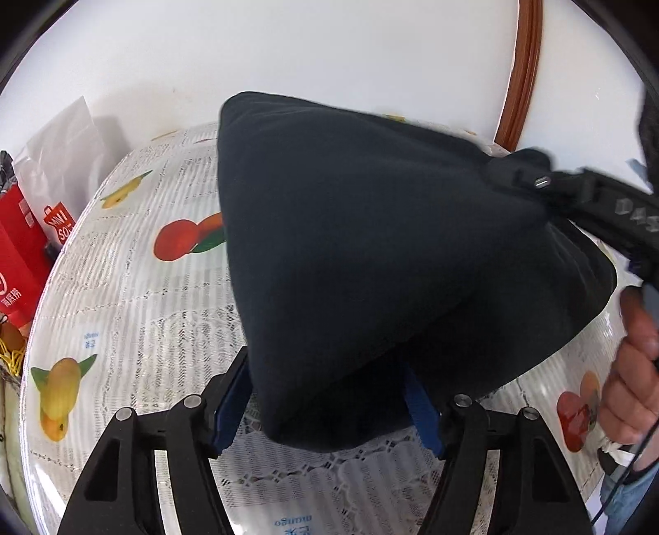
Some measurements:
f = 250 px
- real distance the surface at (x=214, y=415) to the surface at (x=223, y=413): 0.003 m
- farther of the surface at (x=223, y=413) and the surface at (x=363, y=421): the surface at (x=363, y=421)
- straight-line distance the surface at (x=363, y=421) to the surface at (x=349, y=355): 0.043 m
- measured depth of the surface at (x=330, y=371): 0.083 m
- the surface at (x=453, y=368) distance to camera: 0.105 m
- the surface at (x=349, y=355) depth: 0.084 m
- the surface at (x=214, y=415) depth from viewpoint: 0.069 m
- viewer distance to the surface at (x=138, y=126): 0.328 m
